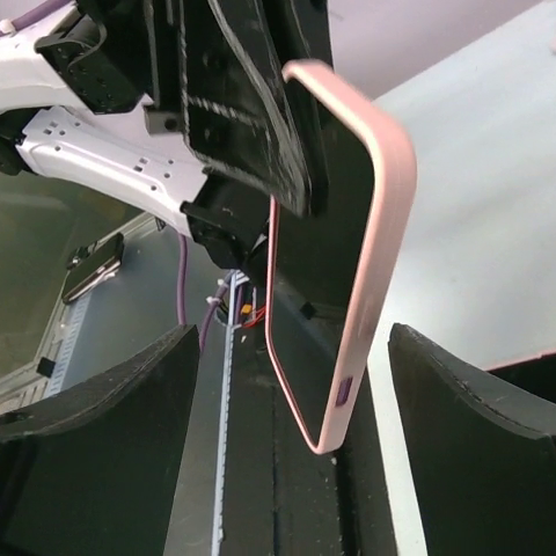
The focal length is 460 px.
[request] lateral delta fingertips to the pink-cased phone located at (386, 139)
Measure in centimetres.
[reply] right: 2.3 cm
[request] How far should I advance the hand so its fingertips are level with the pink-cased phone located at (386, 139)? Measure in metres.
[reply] 0.014 m
